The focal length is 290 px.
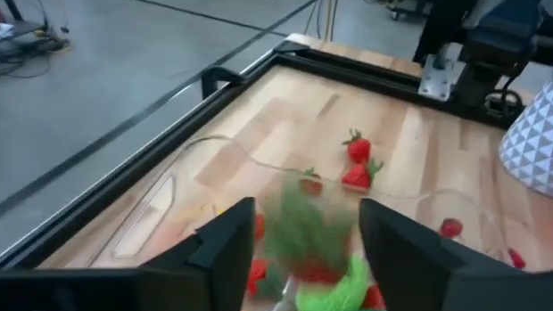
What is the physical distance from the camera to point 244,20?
3.218 metres

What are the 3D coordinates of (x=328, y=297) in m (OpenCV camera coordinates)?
(0.043, 0.117, 0.234)

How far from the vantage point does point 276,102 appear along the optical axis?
1.628ft

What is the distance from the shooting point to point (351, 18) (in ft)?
11.346

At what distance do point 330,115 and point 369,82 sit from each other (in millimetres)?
125

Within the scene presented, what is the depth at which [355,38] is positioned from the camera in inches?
118.23

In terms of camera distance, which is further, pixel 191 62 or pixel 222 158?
pixel 191 62

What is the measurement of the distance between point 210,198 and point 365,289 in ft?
0.641

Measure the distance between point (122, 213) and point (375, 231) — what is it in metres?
0.308

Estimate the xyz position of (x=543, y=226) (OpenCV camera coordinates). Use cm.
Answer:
(31.8, 8.5, 33.3)

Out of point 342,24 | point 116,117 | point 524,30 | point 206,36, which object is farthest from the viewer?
point 342,24

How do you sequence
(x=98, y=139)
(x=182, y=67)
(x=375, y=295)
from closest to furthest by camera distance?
(x=375, y=295) < (x=98, y=139) < (x=182, y=67)

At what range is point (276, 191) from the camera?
13.91 inches

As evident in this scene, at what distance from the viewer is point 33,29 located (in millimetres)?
2449

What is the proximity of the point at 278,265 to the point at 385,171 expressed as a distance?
202 mm

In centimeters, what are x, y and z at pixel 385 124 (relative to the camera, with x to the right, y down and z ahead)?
(17.9, -5.1, 47.0)

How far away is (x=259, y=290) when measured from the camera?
25.8 cm

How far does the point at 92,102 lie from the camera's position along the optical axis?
1.949 metres

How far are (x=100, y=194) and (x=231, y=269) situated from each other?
0.304 metres

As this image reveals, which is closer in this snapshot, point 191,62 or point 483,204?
point 483,204

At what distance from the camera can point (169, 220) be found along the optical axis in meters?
0.316

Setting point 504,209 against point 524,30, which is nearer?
point 504,209

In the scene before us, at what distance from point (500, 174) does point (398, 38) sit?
312.4 cm
